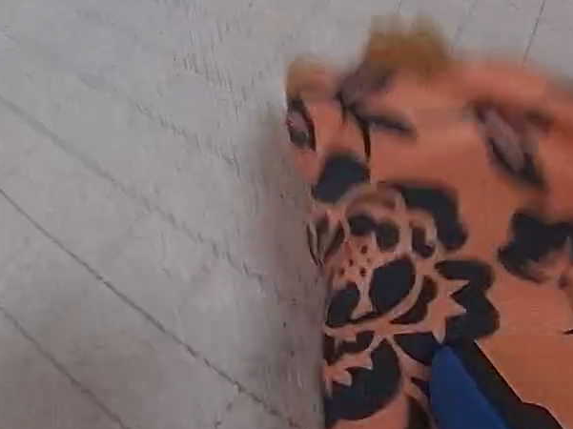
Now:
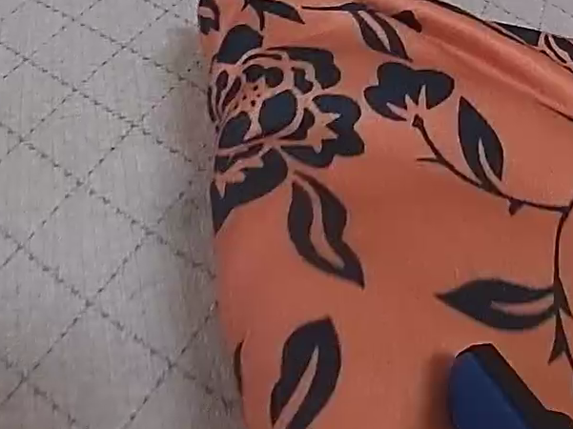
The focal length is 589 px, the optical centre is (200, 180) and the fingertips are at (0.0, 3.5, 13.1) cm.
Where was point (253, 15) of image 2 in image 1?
[355, 135]
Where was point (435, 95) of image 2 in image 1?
out of view
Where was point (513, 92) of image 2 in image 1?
out of view
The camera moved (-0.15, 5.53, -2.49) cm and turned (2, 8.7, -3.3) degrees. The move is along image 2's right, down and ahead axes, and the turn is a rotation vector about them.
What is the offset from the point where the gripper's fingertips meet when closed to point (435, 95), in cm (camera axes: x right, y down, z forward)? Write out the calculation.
Same point in image 1: out of view, so can't triangulate
Depth by eye ≈ 17.1 cm
Right of the camera ≈ 7.3 cm
Down from the camera ≈ -2.6 cm
From the fingertips = (right, down, depth) − fingertips = (7.3, -2.6, 17.1) − (0.0, 3.5, 13.1) = (7.3, -6.1, 4.0) cm
Between the fingers? no
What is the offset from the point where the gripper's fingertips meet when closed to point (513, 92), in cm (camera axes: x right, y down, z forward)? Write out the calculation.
Same point in image 1: out of view, so can't triangulate
Depth by eye ≈ 18.1 cm
Right of the camera ≈ 10.8 cm
Down from the camera ≈ -3.0 cm
From the fingertips = (right, down, depth) − fingertips = (10.8, -3.0, 18.1) − (0.0, 3.5, 13.1) = (10.8, -6.5, 5.0) cm
Between the fingers? no
